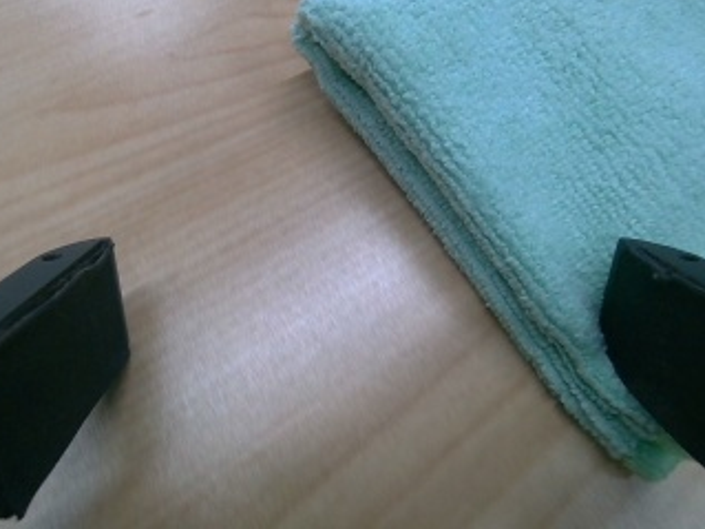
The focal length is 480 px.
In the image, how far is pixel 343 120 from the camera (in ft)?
0.396

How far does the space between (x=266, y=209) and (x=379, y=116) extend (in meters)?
0.032

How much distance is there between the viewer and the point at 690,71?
107 millimetres

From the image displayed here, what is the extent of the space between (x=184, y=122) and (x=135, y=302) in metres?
0.047

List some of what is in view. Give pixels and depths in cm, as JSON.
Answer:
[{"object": "cloth", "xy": [577, 142], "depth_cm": 9.6}]

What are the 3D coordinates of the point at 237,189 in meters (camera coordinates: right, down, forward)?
(-0.027, -0.017, 0.110)

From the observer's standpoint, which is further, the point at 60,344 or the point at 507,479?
the point at 507,479

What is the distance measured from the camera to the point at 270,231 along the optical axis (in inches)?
4.18

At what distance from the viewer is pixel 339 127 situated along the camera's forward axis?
0.120m

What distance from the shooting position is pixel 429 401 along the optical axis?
9.5 centimetres

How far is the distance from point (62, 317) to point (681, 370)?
0.089m

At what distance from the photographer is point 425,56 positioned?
0.094m

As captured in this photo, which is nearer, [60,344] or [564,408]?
[60,344]

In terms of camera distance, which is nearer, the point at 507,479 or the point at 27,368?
the point at 27,368

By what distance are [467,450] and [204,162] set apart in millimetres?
84

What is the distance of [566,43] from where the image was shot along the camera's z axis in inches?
3.99

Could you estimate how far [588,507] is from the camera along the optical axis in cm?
8.9

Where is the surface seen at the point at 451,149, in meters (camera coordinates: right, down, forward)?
(0.018, -0.021, 0.090)
